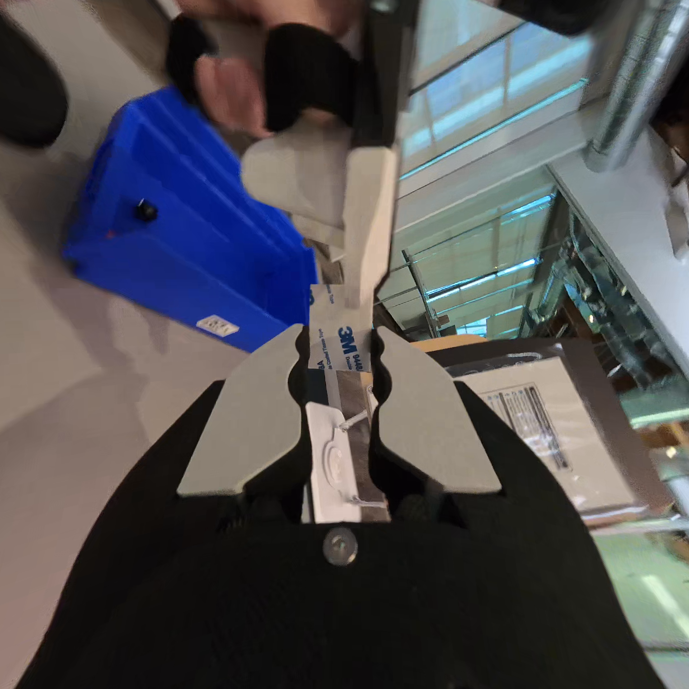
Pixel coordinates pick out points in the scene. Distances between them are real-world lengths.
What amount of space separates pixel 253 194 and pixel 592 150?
12.198 feet

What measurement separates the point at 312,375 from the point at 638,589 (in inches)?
196.13

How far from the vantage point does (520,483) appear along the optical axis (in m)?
0.06

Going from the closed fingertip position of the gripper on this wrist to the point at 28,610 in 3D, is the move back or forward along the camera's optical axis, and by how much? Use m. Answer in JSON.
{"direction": "forward", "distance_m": 0.031}

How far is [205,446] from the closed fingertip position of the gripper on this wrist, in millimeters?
87

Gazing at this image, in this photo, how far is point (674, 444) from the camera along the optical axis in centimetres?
331.9

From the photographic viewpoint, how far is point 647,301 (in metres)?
2.20

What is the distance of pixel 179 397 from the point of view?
31.1 cm

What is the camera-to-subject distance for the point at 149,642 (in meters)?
0.04

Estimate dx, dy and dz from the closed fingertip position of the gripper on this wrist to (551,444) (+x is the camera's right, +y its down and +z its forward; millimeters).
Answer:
(297, 150, 268)

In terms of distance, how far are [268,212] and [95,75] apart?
0.769ft

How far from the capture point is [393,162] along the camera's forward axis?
0.320 feet

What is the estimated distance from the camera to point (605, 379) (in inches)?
20.32

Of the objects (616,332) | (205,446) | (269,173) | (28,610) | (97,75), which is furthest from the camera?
(616,332)

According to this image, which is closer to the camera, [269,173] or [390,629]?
[390,629]

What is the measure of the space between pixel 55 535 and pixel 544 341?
63.5 centimetres

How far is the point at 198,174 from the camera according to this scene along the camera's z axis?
0.38 meters

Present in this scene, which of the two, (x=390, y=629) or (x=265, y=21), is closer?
(x=390, y=629)

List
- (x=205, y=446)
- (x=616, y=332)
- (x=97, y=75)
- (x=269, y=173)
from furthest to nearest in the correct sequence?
(x=616, y=332) → (x=97, y=75) → (x=269, y=173) → (x=205, y=446)

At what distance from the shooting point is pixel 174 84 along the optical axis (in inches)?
5.35

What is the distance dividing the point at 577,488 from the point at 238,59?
543mm

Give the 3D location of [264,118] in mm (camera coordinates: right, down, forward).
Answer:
(-31, -87, 112)

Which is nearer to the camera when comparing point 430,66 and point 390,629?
point 390,629

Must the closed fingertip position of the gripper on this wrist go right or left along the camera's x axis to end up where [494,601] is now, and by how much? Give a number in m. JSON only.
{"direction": "right", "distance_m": 0.024}

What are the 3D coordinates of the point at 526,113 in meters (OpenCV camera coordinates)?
(1.733, -2.198, 2.751)

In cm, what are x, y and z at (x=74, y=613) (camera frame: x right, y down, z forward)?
(-4.3, 4.3, 4.6)

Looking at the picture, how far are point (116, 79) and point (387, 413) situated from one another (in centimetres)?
54.7
